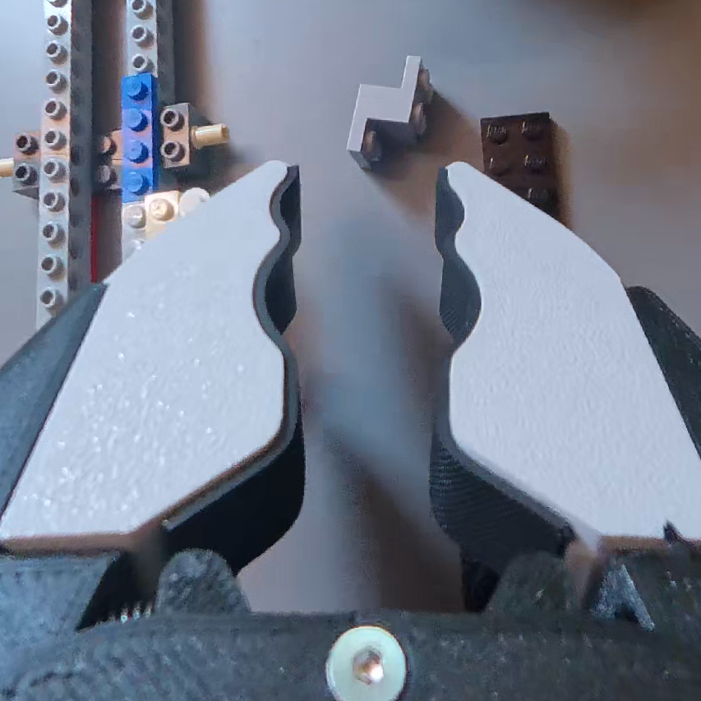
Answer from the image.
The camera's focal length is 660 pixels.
Of the point at (687,160) and the point at (185,504), which one is farther from the camera? Answer in a sentence.
Answer:
The point at (687,160) is the farther one.
how far away is the point at (661,130) from the camera in this shot
Tell me briefly.
Answer:
About 5.6 in from the camera.
How far back from the lens is the point at (535,153)? Answer in a sentence.
Answer:
The camera is 5.7 in from the point at (535,153).
What's the distance to the point at (580,681) from the camera position? Answer in a sentence.
Answer:
It's about 2.2 in away.
